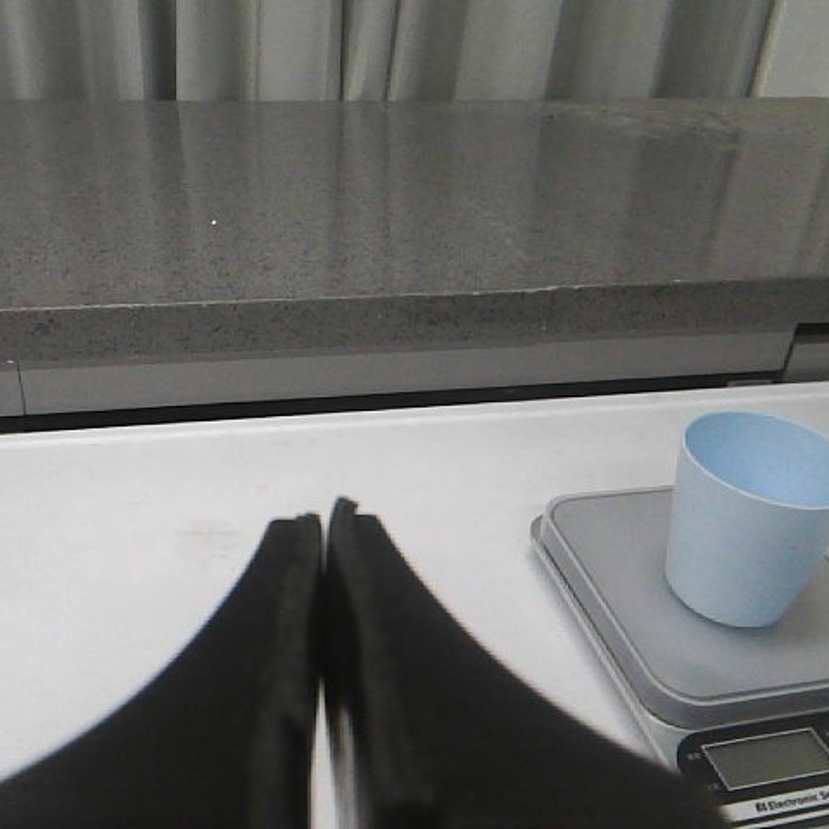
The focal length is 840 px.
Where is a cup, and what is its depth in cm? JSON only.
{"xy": [760, 541], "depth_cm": 37.0}
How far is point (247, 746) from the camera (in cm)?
6.5
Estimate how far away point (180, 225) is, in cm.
68.8
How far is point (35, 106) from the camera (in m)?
1.044
